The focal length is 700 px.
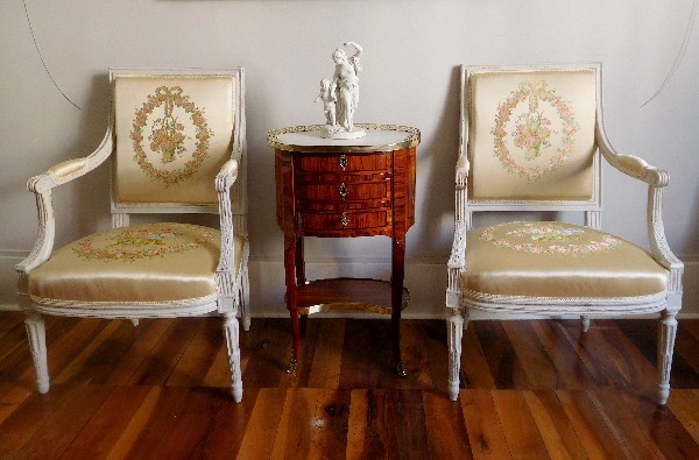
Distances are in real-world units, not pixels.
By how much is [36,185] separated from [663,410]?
1990 mm

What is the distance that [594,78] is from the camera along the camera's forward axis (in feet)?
7.98

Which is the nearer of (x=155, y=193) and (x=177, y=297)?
(x=177, y=297)

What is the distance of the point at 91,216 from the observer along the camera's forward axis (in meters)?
2.77

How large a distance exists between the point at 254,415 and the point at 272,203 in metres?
0.91

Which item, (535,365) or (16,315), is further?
(16,315)

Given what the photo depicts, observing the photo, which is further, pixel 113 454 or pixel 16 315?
pixel 16 315

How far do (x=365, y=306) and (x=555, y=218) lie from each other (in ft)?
2.74

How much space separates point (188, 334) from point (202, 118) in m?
0.82

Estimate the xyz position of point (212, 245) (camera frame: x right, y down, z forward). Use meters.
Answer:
(-0.43, 0.05, 2.19)

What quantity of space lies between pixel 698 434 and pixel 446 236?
1.11 m

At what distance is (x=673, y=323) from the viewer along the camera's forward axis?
2.03 meters

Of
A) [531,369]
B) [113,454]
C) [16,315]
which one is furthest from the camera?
[16,315]

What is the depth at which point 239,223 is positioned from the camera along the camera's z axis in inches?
98.2

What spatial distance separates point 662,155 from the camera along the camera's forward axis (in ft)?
8.59

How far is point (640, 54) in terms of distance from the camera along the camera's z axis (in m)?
2.52

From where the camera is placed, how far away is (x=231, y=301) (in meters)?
2.06

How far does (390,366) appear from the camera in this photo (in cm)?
239

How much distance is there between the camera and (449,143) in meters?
2.62

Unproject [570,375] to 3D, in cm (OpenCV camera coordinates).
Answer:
(73, 48, 231)

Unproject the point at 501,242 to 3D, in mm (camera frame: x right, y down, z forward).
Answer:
(463, 39, 2133)

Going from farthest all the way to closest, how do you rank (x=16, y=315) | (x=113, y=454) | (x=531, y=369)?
(x=16, y=315) > (x=531, y=369) > (x=113, y=454)

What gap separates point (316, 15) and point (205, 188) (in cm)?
74
